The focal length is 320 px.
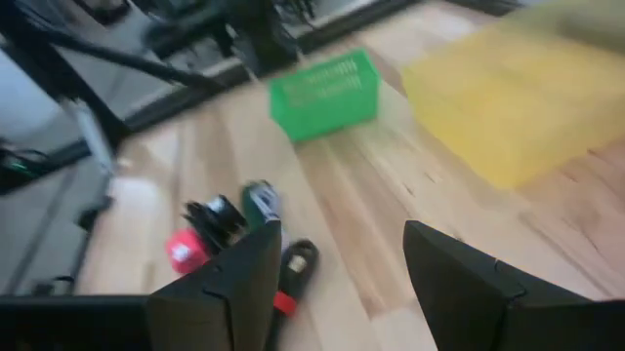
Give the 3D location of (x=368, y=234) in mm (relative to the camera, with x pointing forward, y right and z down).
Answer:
(315, 53, 57)

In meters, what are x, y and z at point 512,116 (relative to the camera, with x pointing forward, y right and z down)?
(0.360, 0.226, -0.070)

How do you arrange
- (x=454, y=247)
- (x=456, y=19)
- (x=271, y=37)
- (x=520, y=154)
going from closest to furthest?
(x=454, y=247), (x=520, y=154), (x=456, y=19), (x=271, y=37)

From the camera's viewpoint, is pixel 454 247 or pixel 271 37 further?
pixel 271 37

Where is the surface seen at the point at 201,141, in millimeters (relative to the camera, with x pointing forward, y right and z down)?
(556, -198, -63)

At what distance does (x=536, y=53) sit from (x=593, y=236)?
0.937 feet

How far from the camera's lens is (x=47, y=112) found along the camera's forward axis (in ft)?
11.936

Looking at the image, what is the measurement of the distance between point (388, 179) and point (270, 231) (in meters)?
0.279

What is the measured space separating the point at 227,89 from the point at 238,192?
0.337 m

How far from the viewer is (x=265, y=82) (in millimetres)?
643

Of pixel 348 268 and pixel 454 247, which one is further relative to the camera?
pixel 348 268

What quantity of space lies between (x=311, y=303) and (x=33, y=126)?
4652mm

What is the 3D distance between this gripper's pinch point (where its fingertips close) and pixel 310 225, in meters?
0.241

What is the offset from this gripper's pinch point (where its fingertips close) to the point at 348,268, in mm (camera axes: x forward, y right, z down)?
(188, 21, 67)

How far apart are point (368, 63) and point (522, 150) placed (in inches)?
9.97

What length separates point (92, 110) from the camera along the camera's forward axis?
617 mm

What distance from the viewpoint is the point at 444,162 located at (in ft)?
1.139

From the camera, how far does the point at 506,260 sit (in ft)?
0.839

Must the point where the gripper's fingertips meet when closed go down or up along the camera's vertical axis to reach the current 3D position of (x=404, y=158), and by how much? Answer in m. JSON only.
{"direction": "up", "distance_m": 0.041}

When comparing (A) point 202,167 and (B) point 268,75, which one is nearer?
(A) point 202,167

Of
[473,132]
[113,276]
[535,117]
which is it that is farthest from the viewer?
[113,276]

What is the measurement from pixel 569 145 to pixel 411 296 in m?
0.193

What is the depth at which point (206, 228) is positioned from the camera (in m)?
0.361

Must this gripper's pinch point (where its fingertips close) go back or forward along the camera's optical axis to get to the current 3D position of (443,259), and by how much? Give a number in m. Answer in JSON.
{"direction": "back", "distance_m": 0.029}

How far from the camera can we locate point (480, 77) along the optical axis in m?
0.424

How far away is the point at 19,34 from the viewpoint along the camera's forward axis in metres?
0.520

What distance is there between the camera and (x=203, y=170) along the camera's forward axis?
0.491m
